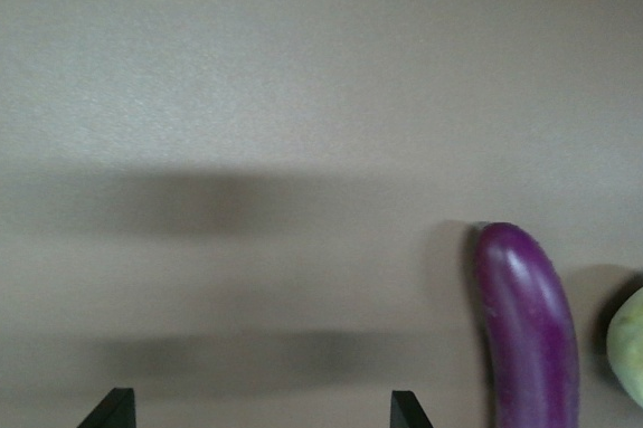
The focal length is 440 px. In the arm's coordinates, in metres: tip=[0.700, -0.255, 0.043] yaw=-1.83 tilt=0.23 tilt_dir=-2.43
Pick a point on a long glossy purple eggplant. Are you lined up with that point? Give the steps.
Long glossy purple eggplant: pixel (530, 327)
Where the gripper would land: (251, 340)
Offset right in the picture ≈ 0.126 m
Offset up in the picture ≈ 0.010 m
Picture right, in the arm's axes = (cos(yaw), sin(yaw)) = (cos(-1.83), sin(-1.83)) = (-0.256, -0.967)
Picture up, in the arm's axes = (-sin(yaw), cos(yaw)) = (0.967, -0.256)
Move = offset right · picture right + offset up · picture up = 0.126 · (-0.256, -0.967) + 0.010 · (0.967, -0.256) = (-0.023, -0.124) m
Goal = tip + move = (0.700, -0.255) + (-0.023, -0.124) = (0.677, -0.379) m
Length of the move = √((-0.023)² + (-0.124)²) = 0.126 m
Lined up (within 0.02 m)? 0.126 ≥ 0.02, so no
